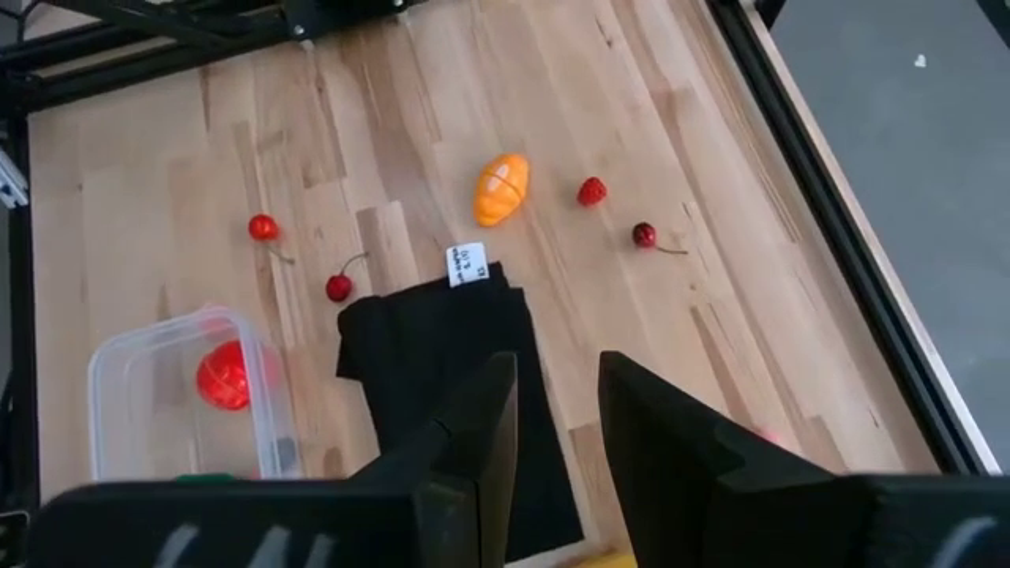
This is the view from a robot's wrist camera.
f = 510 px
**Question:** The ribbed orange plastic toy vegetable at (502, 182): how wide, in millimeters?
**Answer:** about 44 millimetres

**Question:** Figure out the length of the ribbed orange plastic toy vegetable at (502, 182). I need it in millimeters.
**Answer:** about 64 millimetres

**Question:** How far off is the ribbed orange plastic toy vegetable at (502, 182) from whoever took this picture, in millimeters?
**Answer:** about 460 millimetres

